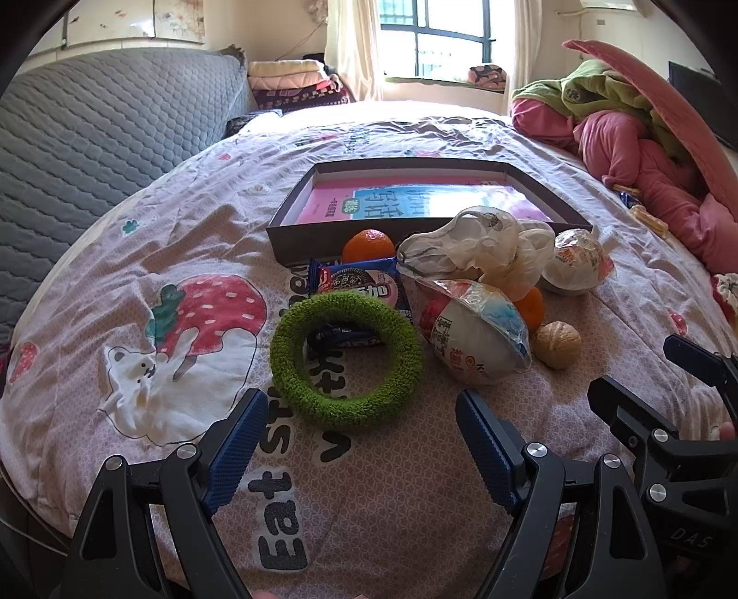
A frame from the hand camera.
Question: Please give distance of the surface at (261, 130) from the surface at (224, 278).
Answer: 81 cm

Question: Please give distance of the surface at (304, 439) from the surface at (459, 81).
Answer: 329 cm

Question: Please give distance of the surface at (298, 107) from the surface at (324, 515).
Answer: 208 cm

Question: How much farther than the surface at (324, 515) is the surface at (361, 152) from the camera?
Answer: 38 cm

Question: Is it the surface at (298, 107) or the surface at (224, 278) that's farther from the camera?
Answer: The surface at (298, 107)

Question: How far from the camera would you say the surface at (459, 81) is?
Answer: 206 cm

